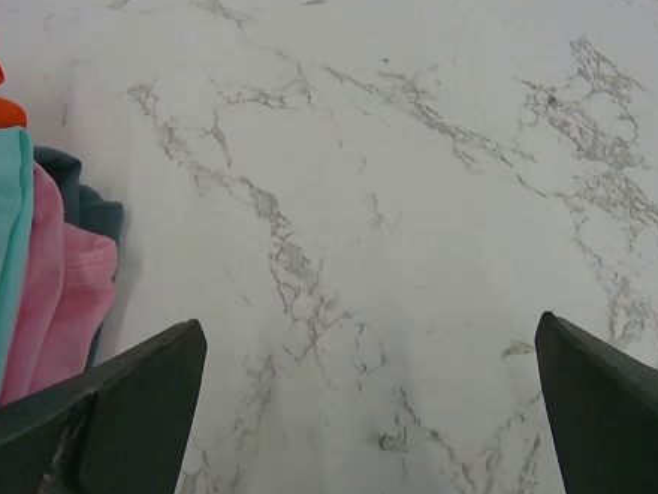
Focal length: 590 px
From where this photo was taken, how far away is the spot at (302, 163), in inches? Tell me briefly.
The camera is separated from the spot at (302, 163) by 10.9 inches.
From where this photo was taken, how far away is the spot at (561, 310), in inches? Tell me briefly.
The camera is separated from the spot at (561, 310) by 9.2 inches.
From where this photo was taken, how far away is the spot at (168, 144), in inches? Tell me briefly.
The camera is separated from the spot at (168, 144) by 11.2 inches.
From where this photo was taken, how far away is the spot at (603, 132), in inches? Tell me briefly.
The camera is separated from the spot at (603, 132) by 11.1 inches.
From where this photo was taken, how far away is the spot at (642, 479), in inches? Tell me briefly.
The camera is separated from the spot at (642, 479) by 3.4 inches.
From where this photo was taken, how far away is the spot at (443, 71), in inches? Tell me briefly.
The camera is separated from the spot at (443, 71) by 12.1 inches.
